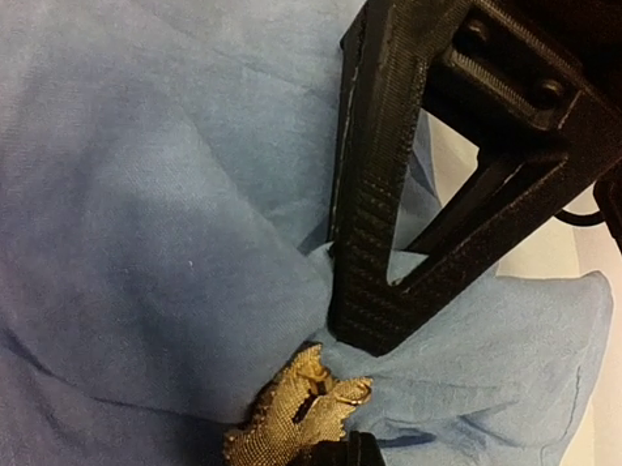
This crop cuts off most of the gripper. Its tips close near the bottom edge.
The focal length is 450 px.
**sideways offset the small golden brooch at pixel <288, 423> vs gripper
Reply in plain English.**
With respect to the gripper tips, the lateral displacement of the small golden brooch at pixel <288, 423> is 1.0 cm to the left.

